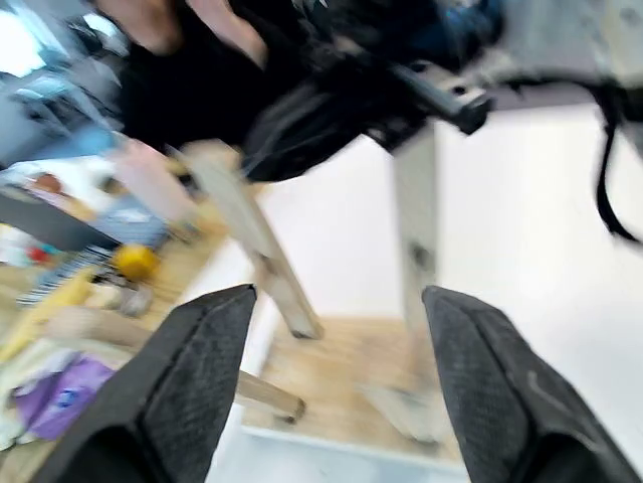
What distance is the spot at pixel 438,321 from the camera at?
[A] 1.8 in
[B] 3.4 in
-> [B]
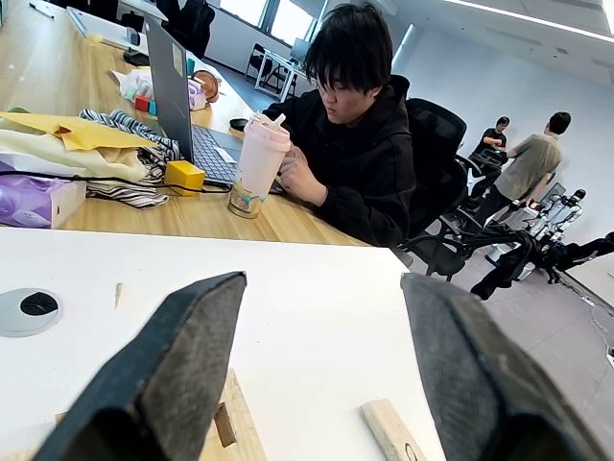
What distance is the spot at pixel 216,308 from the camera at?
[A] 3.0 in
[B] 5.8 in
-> [A]
